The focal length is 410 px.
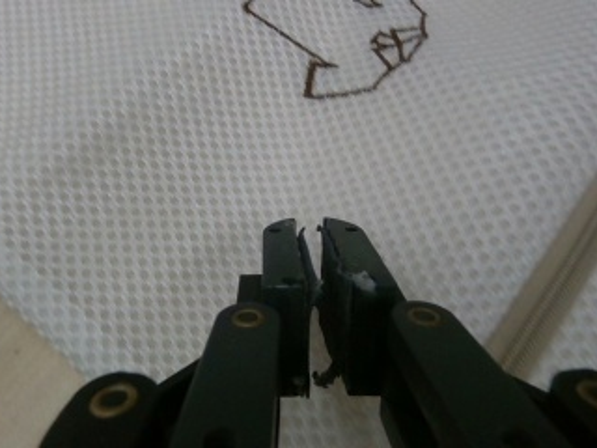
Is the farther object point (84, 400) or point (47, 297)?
point (47, 297)

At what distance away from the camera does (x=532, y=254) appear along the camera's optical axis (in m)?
0.132

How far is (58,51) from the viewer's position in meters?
0.159

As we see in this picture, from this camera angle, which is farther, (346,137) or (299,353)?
(346,137)

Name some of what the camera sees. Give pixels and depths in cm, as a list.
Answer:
- drawing [368, 56]: 16.4 cm

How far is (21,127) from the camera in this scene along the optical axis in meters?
0.147

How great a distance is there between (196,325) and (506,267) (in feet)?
0.289

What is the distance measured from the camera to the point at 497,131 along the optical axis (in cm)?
14.7

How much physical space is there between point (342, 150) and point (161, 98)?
7.2 cm

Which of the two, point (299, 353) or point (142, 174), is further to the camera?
point (142, 174)

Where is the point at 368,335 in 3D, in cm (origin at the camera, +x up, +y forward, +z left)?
(-2.1, 7.7, -1.3)

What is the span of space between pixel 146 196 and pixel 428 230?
9.6cm

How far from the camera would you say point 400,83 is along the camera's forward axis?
0.526ft

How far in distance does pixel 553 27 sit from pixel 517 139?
5.7 cm

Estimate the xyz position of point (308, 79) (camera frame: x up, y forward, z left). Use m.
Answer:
(0.058, 0.162, -0.004)

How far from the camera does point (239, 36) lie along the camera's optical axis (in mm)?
163

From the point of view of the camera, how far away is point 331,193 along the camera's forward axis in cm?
13.8

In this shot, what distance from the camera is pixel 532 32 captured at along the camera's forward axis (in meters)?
0.164
